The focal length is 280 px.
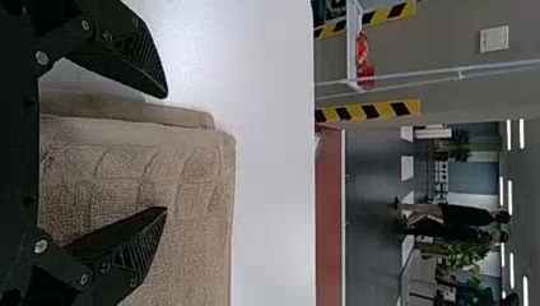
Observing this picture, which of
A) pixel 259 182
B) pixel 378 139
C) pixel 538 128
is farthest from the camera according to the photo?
pixel 538 128

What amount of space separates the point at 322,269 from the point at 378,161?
232.6 cm

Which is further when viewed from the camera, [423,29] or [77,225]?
[423,29]

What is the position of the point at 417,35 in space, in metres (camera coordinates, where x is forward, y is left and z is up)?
(1.703, -0.915, 0.727)

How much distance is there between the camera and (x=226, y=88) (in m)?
0.254

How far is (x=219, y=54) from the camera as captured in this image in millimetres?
248

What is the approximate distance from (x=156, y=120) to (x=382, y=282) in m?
4.984

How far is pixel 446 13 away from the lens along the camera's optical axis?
1619mm

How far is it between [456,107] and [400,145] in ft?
14.989

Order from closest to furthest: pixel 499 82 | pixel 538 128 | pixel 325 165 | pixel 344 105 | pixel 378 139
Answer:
1. pixel 499 82
2. pixel 344 105
3. pixel 325 165
4. pixel 378 139
5. pixel 538 128

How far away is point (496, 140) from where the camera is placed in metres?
10.480

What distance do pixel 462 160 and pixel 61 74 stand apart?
13461 mm

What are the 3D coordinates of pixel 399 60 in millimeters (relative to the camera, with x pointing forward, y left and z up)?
(1755, -826, 584)

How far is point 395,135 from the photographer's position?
5430 mm

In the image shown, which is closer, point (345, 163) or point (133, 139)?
point (133, 139)

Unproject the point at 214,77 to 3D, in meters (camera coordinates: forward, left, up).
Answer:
(0.243, 0.049, 0.066)

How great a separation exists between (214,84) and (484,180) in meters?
13.509

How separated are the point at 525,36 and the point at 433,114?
55.8 centimetres

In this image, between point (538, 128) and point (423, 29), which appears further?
point (538, 128)

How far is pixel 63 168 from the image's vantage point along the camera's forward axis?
14.4cm

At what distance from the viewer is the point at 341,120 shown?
6.610 ft

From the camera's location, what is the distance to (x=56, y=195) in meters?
0.144

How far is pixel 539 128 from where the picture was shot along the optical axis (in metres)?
6.551
